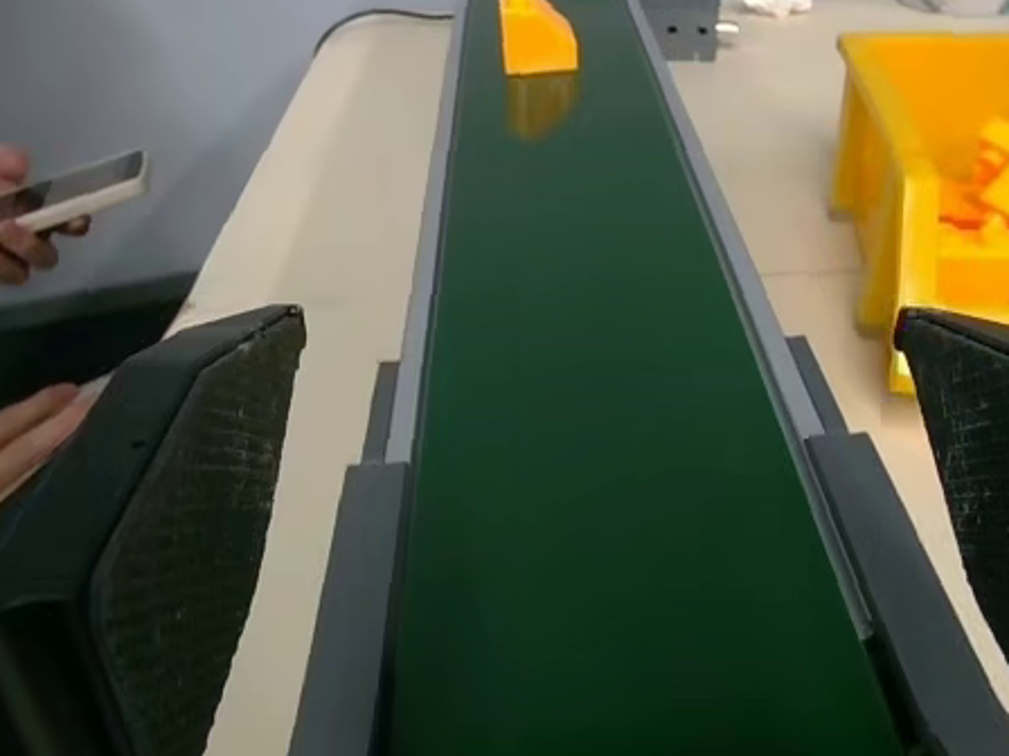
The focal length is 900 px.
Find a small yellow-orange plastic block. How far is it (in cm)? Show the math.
Location: (537, 39)
Edge pixels: (501, 30), (570, 24)
Span in pixels = √((570 - 501)² + (30 - 24)²) = 69 px
Physical span ≈ 2.9 cm
Depth = focal length · physical span / span in pixels = 900 · 2.9 / 69 = 37.8 cm
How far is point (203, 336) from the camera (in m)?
0.090
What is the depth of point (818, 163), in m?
0.453
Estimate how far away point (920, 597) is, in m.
0.140
